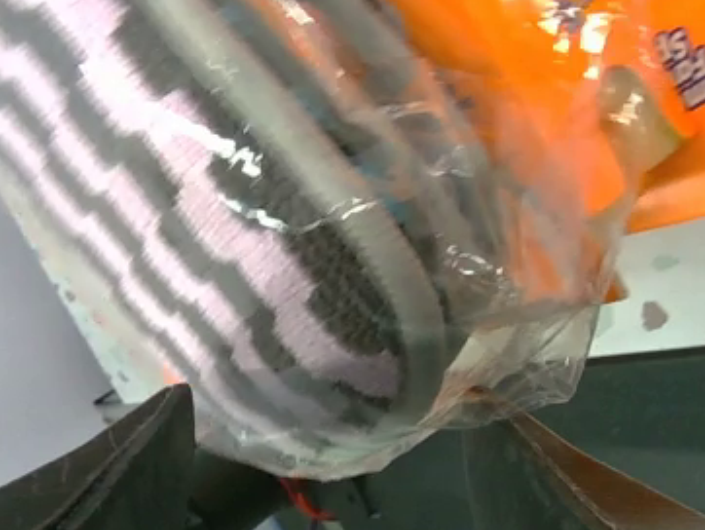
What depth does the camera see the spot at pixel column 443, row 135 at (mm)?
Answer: 120 millimetres
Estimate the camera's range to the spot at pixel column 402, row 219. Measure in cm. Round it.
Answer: 11 centimetres
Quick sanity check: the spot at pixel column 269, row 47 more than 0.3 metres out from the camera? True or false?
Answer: false
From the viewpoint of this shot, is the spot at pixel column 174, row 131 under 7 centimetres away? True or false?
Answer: false
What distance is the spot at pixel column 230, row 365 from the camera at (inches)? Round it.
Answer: 5 inches
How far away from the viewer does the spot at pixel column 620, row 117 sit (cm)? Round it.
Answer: 15 centimetres
